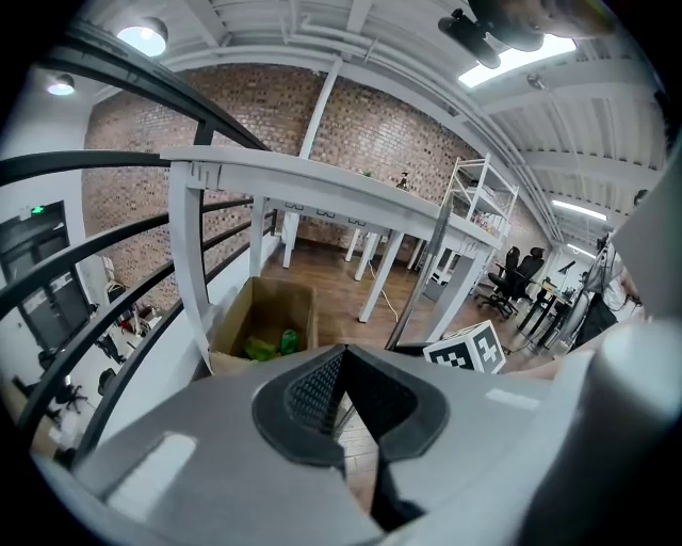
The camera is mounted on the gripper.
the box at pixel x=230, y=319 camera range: 48 cm.
